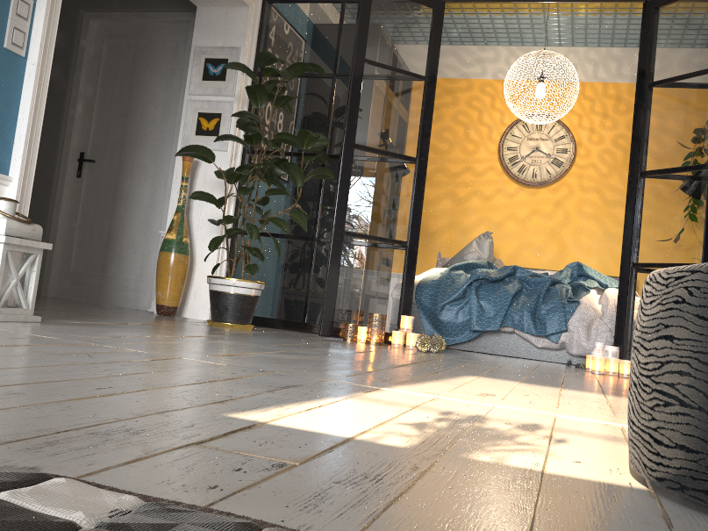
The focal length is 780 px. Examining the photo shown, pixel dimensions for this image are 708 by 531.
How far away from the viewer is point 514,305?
5332 millimetres

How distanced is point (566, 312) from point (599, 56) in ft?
11.2

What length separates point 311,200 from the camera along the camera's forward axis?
533 centimetres

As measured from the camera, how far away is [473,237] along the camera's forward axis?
25.2 ft

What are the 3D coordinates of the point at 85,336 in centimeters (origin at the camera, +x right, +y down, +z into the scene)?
(-94, 25, 270)

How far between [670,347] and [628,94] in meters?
6.86

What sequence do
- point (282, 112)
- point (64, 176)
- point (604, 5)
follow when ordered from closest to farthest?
point (282, 112) < point (64, 176) < point (604, 5)

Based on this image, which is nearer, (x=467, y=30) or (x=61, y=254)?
(x=61, y=254)

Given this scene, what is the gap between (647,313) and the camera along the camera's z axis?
3.96ft

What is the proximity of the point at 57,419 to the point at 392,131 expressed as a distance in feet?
13.3

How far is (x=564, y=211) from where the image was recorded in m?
7.46

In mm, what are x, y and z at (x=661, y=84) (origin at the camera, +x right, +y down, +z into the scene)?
(1846, -1086, 4665)

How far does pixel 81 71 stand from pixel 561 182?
446cm

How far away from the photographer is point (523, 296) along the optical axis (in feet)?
17.9

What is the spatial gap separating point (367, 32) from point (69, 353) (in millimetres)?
3373

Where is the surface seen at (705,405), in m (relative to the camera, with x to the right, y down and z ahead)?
(0.46, 0.18, 1.04)

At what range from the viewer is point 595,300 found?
538 cm

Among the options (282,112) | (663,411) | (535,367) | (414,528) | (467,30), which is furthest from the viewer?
(467,30)

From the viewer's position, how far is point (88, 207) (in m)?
6.06

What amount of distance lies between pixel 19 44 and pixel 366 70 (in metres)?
2.23

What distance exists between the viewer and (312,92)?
5.39 meters

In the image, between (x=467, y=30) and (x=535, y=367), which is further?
(x=467, y=30)

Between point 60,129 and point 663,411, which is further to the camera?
point 60,129
